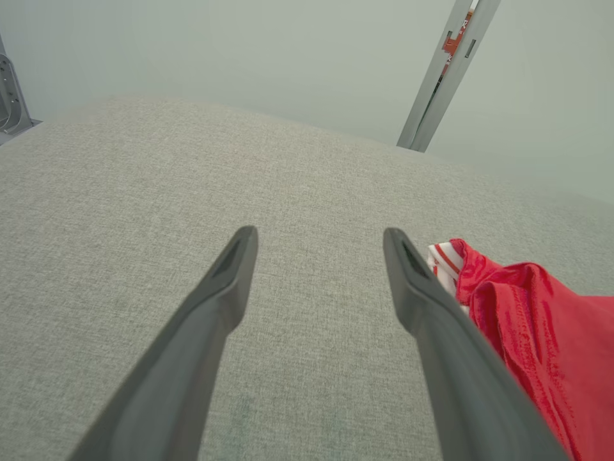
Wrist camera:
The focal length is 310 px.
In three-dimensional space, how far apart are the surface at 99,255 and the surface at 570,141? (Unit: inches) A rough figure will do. 36
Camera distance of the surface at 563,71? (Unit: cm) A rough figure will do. 60
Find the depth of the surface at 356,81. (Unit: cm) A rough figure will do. 66
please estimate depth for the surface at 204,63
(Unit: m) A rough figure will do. 0.67
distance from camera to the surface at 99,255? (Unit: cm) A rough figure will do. 21
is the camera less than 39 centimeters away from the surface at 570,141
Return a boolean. False
